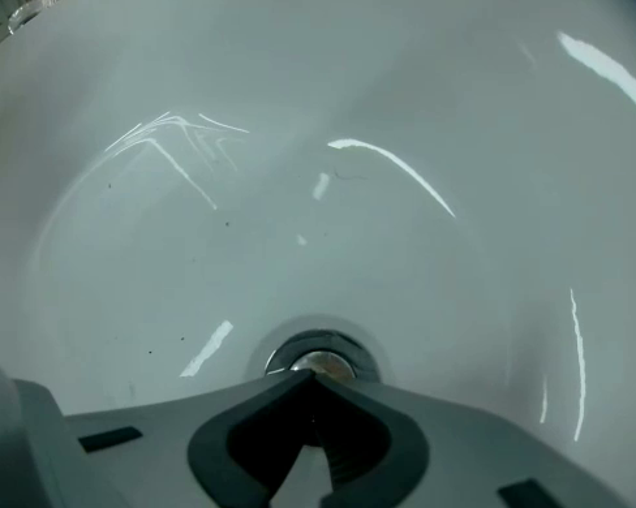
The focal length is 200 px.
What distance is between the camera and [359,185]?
154 mm

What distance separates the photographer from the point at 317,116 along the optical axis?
0.171 metres

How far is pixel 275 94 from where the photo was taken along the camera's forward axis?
182 mm

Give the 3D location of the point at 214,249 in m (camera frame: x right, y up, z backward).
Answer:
(-0.080, 0.005, -0.142)

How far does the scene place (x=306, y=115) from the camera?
0.174 meters

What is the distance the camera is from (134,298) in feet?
0.419

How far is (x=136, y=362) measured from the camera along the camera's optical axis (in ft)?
0.364

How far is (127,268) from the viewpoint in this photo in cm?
13.6

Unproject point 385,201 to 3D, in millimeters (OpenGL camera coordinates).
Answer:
(52, 42, -149)

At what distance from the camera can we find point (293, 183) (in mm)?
156

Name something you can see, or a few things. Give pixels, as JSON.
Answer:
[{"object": "small round chrome drain stopper", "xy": [318, 361]}, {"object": "tub", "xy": [283, 141]}]
